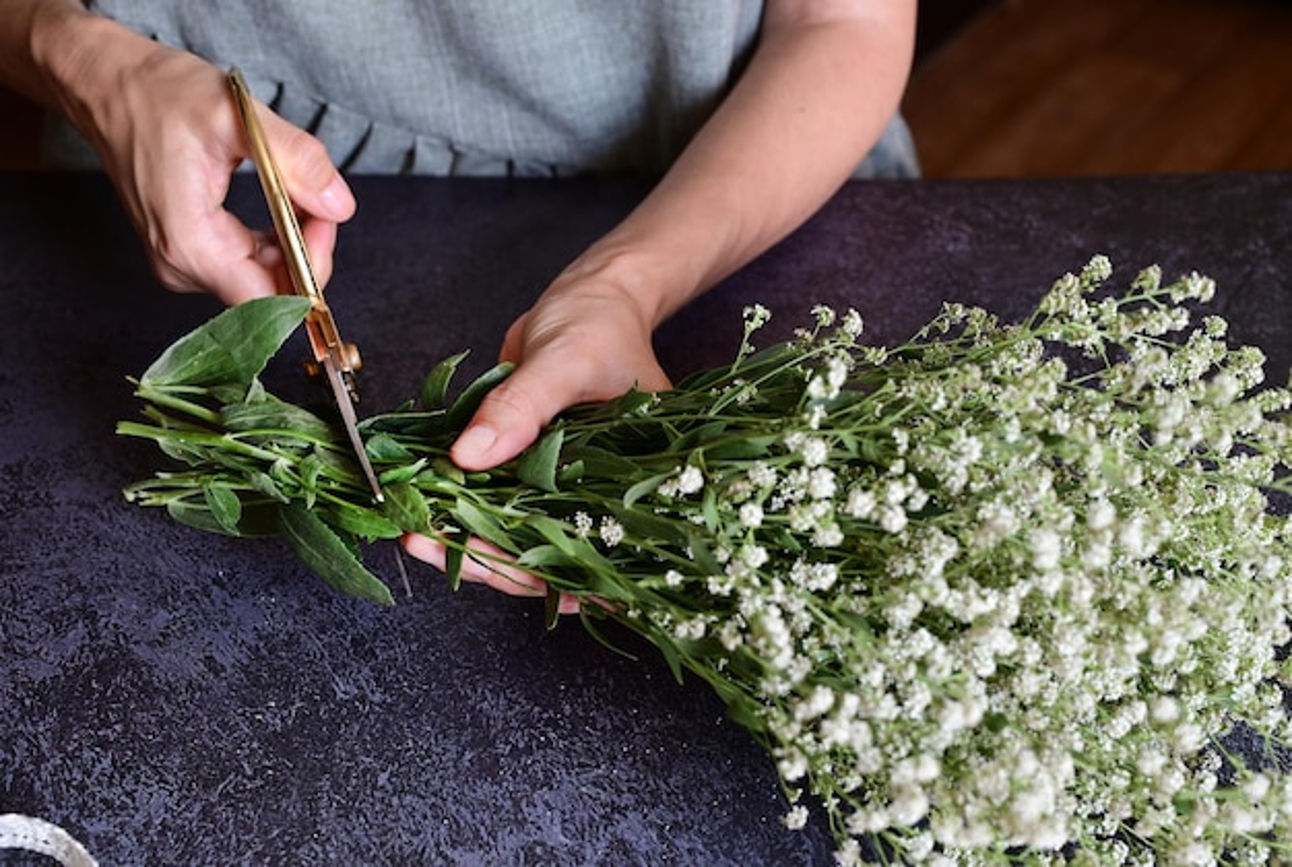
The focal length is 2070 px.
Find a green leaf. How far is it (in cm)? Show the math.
Pixel: (230, 343)
Opposite edges: (145, 382), (308, 306)
Size in pixels = √((308 - 145)² + (382 - 306)²) = 180 px
Actual size ≈ 6.6 cm
Distance = focal length · actual size / size in pixels = 2070 · 6.6 / 180 = 75.9 cm
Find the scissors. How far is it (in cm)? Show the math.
Pixel: (308, 283)
Opposite edges: (234, 69), (382, 498)
Size in pixels = √((382 - 234)² + (498 - 69)²) = 454 px
Actual size ≈ 16.6 cm
Distance = focal length · actual size / size in pixels = 2070 · 16.6 / 454 = 75.7 cm
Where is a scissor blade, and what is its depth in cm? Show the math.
Pixel: (351, 426)
Opposite edges: (329, 360), (378, 500)
Size in pixels = √((378 - 329)² + (500 - 360)²) = 148 px
Actual size ≈ 5.4 cm
Distance = focal length · actual size / size in pixels = 2070 · 5.4 / 148 = 75.5 cm
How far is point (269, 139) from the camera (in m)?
0.798
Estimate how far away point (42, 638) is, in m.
0.802
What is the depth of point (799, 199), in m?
0.955
